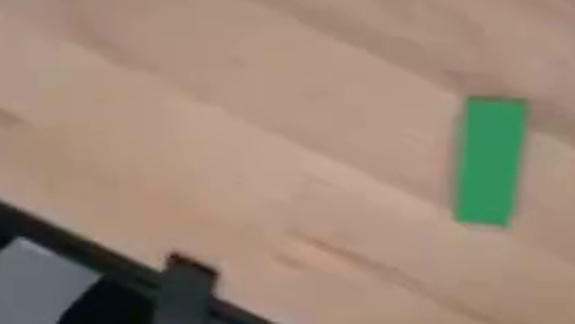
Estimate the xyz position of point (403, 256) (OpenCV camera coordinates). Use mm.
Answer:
(47, 38, 276)

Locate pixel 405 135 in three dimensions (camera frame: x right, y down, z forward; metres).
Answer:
(0.042, -0.009, 0.248)

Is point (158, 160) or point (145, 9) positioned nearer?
point (145, 9)

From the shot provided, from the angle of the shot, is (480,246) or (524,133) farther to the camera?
(480,246)

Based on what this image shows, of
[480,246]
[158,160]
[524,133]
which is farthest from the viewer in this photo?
[158,160]

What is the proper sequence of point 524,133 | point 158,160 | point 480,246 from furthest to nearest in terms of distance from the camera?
1. point 158,160
2. point 480,246
3. point 524,133

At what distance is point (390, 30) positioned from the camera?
23.1 cm

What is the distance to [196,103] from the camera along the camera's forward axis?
0.27 meters

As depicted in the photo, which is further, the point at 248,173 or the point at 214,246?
the point at 214,246

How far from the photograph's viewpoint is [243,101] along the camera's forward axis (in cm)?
26.1

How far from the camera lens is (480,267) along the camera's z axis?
269mm

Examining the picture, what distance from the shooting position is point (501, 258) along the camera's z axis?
0.863 ft

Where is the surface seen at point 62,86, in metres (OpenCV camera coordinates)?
(-0.089, -0.029, 0.280)

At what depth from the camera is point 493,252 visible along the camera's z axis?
26.3 centimetres

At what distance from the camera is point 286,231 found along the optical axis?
28.8 centimetres

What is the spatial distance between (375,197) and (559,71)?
80 millimetres

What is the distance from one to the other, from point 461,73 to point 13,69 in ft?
0.57

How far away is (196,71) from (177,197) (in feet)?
0.20

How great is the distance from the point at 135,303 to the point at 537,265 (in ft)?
0.63

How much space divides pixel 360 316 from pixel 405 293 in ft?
0.09

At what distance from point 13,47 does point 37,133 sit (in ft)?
0.12

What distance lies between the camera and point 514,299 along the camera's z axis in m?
0.27

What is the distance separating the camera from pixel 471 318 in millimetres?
282
